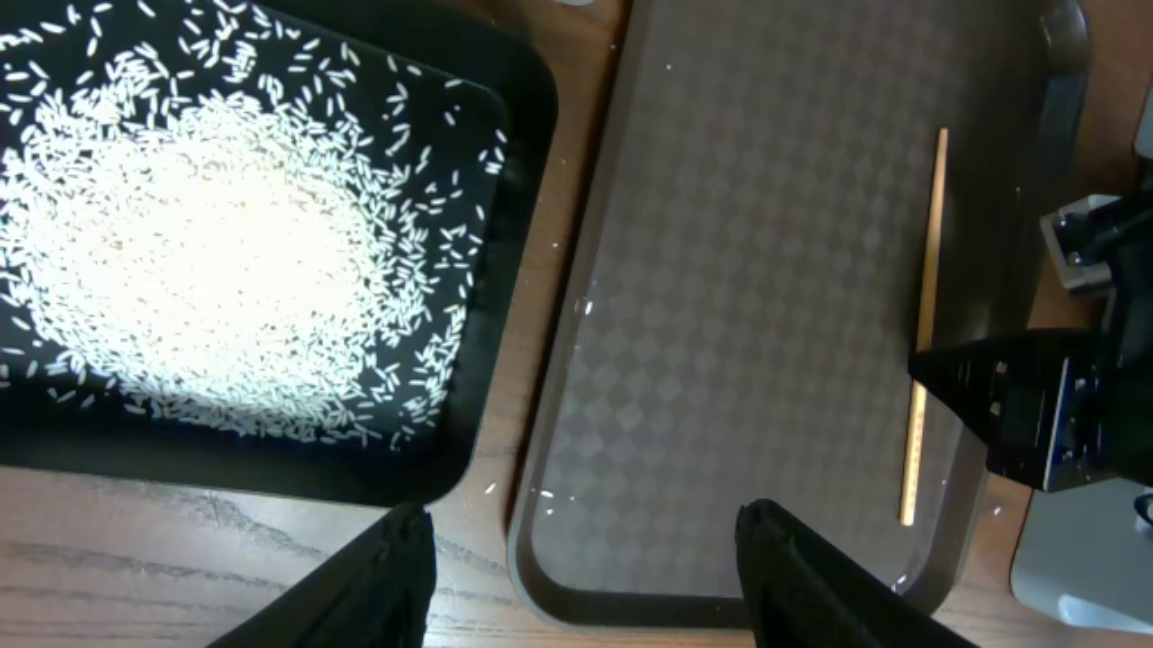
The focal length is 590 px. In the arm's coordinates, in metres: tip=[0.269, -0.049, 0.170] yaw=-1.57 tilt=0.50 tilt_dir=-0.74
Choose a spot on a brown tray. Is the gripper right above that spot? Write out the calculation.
Brown tray: at (726, 387)
Spot straight below the gripper: (440, 364)
Gap right in the picture ≈ 0.149 m
Gap up in the picture ≈ -0.019 m
Picture right, in the arm's axes = (cos(yaw), sin(yaw)) = (cos(-1.57), sin(-1.57)) = (0.001, -1.000)
Picture up, in the arm's axes = (-sin(yaw), cos(yaw)) = (1.000, 0.001)
Move = gap right · picture right + gap up · picture up = 0.149 · (0.001, -1.000) + (-0.019) · (1.000, 0.001) = (-0.019, -0.149) m
Target = tip + move = (0.269, -0.049) + (-0.019, -0.149) = (0.250, -0.198) m
Length of the move = √((-0.019)² + (-0.149)²) = 0.150 m
Lined up (within 0.02 m)? 0.150 ≥ 0.02, so no
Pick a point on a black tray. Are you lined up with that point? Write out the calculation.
Black tray: at (114, 447)
Spot straight below the gripper: (440, 364)
Gap right in the picture ≈ -0.118 m
Gap up in the picture ≈ -0.022 m
Picture right, in the arm's axes = (cos(yaw), sin(yaw)) = (cos(-1.57), sin(-1.57)) = (0.001, -1.000)
Picture up, in the arm's axes = (-sin(yaw), cos(yaw)) = (1.000, 0.001)
Move = gap right · picture right + gap up · picture up = -0.118 · (0.001, -1.000) + (-0.022) · (1.000, 0.001) = (-0.022, 0.118) m
Target = tip + move = (0.269, -0.049) + (-0.022, 0.118) = (0.247, 0.069) m
Length of the move = √((-0.022)² + 0.118²) = 0.120 m
Lined up (within 0.02 m)? 0.120 ≥ 0.02, so no
